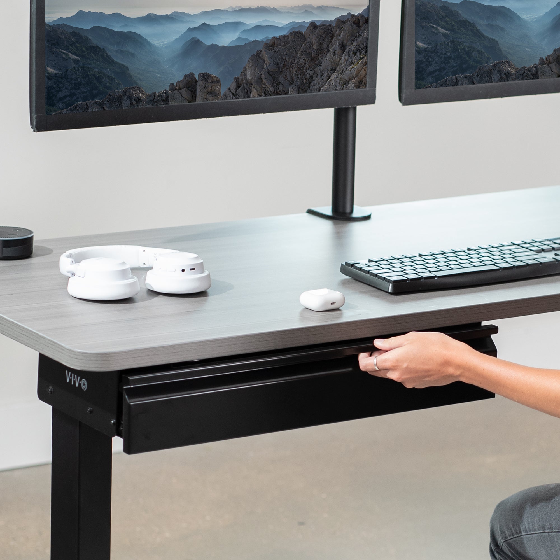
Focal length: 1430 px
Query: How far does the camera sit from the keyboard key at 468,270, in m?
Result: About 2.08 m.
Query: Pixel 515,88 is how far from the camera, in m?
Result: About 2.55 m.
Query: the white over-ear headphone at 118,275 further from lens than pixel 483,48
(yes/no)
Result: No.
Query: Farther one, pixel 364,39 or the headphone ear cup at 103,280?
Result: Pixel 364,39.
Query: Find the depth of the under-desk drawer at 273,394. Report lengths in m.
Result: About 1.91 m.
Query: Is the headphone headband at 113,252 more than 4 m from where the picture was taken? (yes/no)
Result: No.
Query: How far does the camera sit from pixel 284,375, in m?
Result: About 1.92 m.
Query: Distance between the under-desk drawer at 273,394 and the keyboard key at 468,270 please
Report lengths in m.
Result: About 0.37 m.
